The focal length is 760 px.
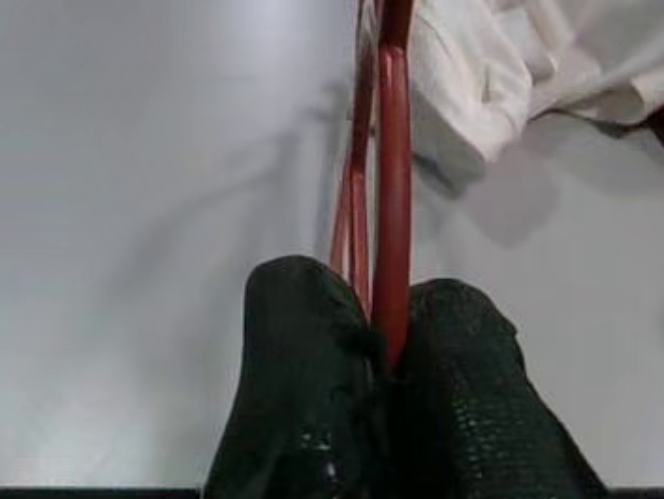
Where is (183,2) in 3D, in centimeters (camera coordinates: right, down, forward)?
(-7.7, -12.6, 38.5)

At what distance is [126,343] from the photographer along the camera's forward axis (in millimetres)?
203

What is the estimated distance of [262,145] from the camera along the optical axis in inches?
11.07

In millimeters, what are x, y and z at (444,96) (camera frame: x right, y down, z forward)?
(36, -49, 246)

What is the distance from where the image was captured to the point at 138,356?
200mm

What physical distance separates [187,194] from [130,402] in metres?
0.09

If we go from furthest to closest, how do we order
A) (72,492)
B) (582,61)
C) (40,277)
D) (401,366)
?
(582,61), (40,277), (72,492), (401,366)

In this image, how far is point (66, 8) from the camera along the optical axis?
377 millimetres

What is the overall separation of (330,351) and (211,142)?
0.723 ft

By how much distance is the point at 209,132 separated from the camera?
287 mm

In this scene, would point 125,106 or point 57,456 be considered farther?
point 125,106

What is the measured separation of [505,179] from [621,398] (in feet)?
0.32

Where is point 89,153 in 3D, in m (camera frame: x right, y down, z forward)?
(-0.089, -0.035, 0.274)

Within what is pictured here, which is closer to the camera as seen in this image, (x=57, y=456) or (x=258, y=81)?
(x=57, y=456)

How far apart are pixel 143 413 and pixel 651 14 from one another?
0.22 m

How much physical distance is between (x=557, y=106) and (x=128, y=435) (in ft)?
0.67

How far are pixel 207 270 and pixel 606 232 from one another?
0.422 ft

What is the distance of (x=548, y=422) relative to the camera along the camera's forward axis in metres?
0.07

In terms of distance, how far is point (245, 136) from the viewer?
287mm

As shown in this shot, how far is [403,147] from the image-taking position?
9.4 cm

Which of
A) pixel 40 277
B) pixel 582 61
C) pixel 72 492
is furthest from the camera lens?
pixel 582 61

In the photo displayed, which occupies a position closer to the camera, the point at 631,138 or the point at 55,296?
the point at 55,296

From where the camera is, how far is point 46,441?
17.9 cm
